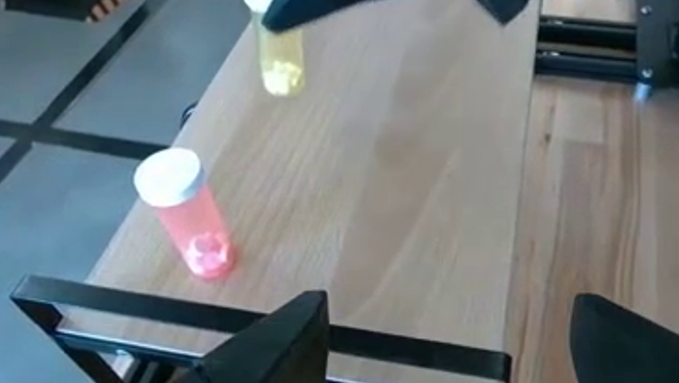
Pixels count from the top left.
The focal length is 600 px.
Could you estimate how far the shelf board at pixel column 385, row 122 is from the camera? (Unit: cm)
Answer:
34.1 cm
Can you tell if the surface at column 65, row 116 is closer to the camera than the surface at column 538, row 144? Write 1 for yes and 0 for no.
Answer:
0
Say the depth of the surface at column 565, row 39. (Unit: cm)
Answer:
59.3 cm
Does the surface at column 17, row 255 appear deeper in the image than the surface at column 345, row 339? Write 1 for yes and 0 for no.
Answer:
1
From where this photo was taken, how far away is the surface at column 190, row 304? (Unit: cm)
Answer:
24.1 cm
